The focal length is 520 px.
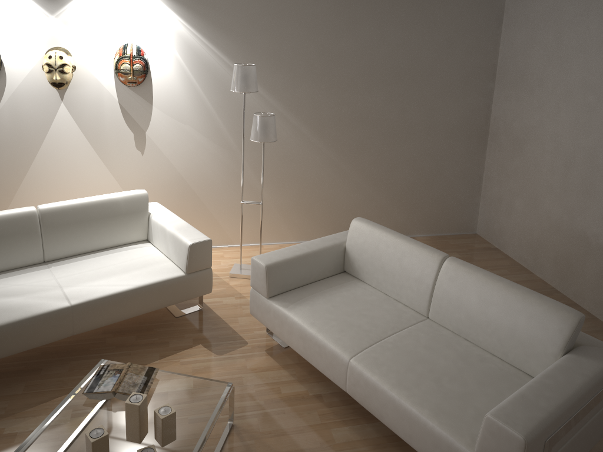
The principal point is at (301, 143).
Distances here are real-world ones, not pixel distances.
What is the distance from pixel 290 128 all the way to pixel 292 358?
2007 millimetres

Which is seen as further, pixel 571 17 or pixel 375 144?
pixel 375 144

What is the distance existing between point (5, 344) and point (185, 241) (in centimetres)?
110

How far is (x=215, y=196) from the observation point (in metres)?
4.50

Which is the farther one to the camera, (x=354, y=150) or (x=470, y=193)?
(x=470, y=193)

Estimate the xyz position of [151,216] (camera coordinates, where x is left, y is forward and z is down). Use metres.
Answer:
(1.09, 3.72, 0.53)

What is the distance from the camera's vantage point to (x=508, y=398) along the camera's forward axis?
2.01 m

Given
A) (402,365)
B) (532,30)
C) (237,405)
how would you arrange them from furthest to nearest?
1. (532,30)
2. (237,405)
3. (402,365)

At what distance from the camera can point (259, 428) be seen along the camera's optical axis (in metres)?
2.55

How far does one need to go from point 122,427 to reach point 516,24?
13.9 feet

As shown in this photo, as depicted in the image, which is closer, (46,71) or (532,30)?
(46,71)

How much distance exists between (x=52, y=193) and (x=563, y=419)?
12.4ft

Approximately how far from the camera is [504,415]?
6.24ft

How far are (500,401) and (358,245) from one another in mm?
1254

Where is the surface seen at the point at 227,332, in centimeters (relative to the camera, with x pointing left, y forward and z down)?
(48, 334, 122)

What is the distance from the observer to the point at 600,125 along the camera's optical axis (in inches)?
145

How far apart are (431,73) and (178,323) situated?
9.89 feet

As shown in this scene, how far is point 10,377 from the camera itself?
2.82 metres

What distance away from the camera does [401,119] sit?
4.75 meters

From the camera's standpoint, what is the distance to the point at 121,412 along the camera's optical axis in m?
2.27

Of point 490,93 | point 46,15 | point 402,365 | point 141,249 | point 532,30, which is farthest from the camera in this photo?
point 490,93

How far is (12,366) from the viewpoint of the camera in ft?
9.57

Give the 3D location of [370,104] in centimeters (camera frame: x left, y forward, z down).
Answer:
(-62, 464, -35)
